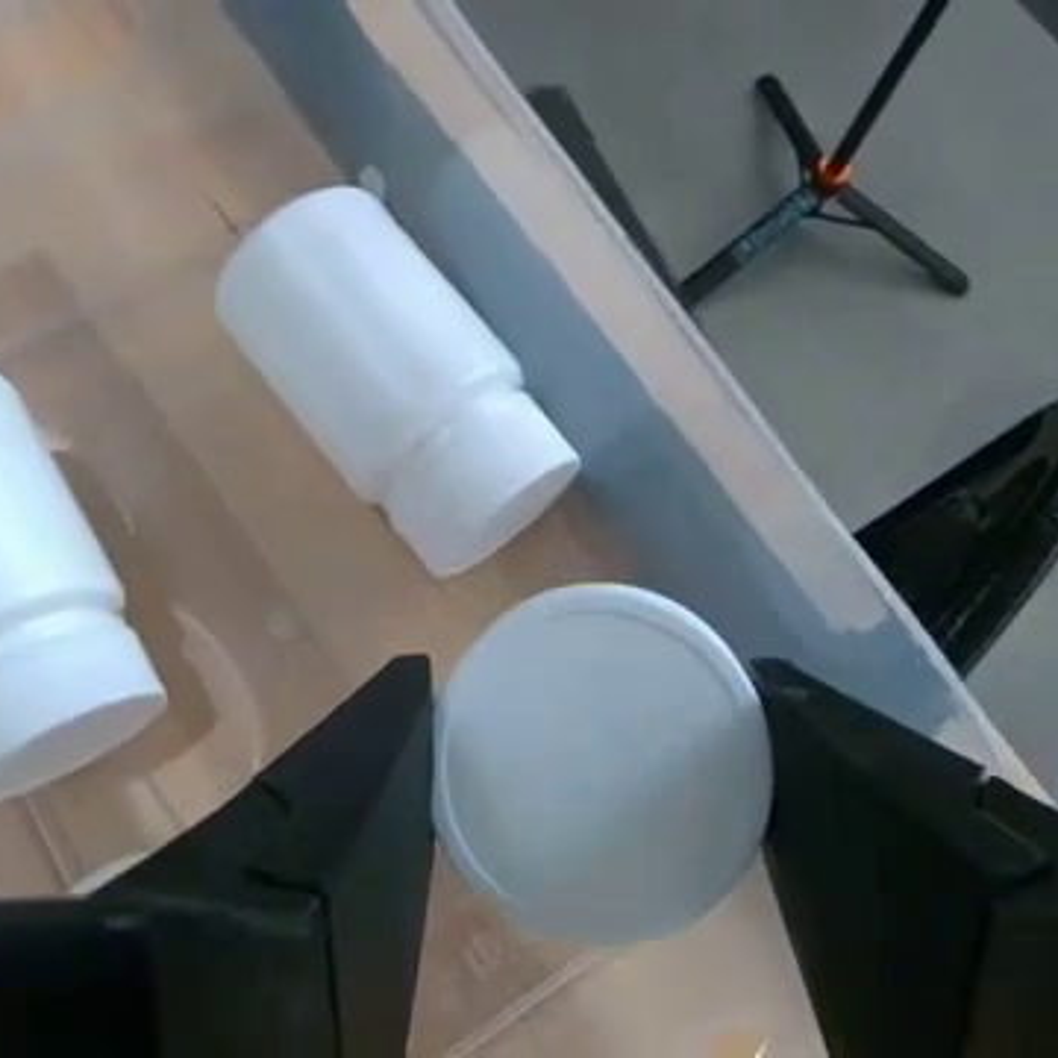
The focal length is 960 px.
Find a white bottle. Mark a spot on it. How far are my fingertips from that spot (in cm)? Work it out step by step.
Where the fingertips would meet: at (607, 696), depth ≈ 10.9 cm
White bottle: at (389, 368), depth ≈ 16.5 cm
Forward = object depth - fingertip depth = 16.5 - 10.9 = 5.6 cm
Right of the fingertips ≈ -3.2 cm
Down from the fingertips ≈ -4.7 cm
Distance = √(forward² + right² + down²) = √(5.6² + (-3.2)² + (-4.7)²) = 8.0 cm
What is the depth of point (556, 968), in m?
0.180
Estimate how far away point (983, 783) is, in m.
0.074
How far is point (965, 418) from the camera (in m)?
1.174
